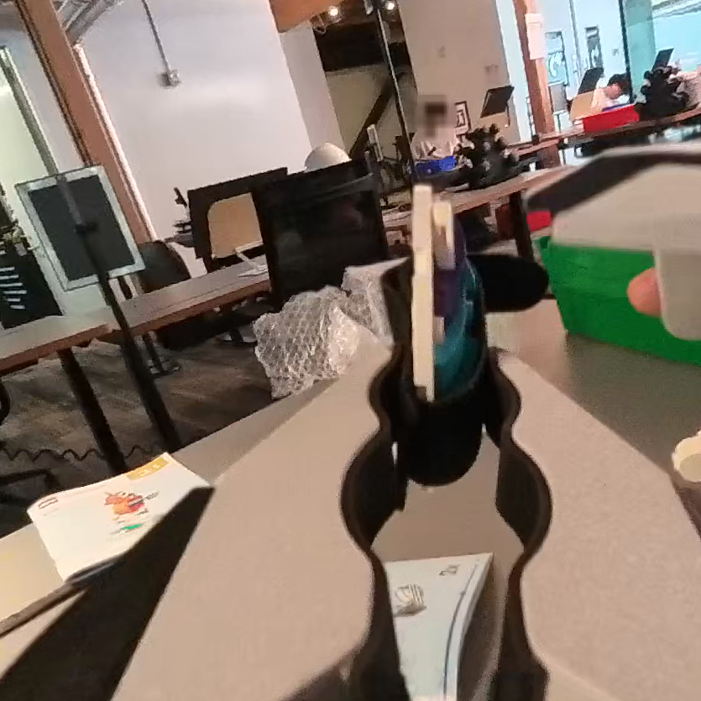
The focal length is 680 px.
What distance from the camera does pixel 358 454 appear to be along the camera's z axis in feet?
0.331

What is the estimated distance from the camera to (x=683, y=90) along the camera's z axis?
14.012 feet

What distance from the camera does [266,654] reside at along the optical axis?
0.231ft

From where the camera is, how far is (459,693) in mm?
281

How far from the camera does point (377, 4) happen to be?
3.367 m

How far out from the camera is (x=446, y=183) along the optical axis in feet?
14.168

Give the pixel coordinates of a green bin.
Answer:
[617, 316]

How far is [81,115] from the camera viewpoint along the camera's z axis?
509.0 cm

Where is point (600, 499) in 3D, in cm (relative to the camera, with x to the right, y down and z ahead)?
(3.5, 2.1, 8.7)

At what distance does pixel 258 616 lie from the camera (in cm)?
7.5
